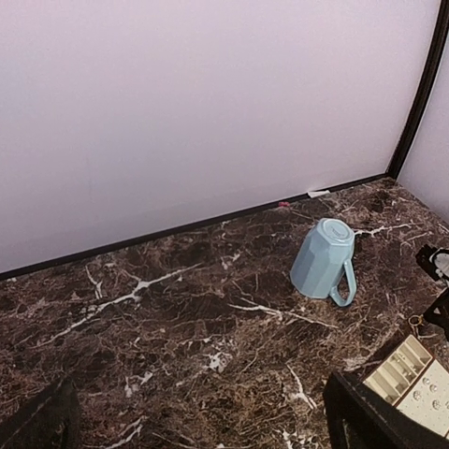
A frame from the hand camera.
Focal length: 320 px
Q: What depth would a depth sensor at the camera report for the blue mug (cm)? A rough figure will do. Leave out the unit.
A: 43
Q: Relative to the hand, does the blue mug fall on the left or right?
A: right
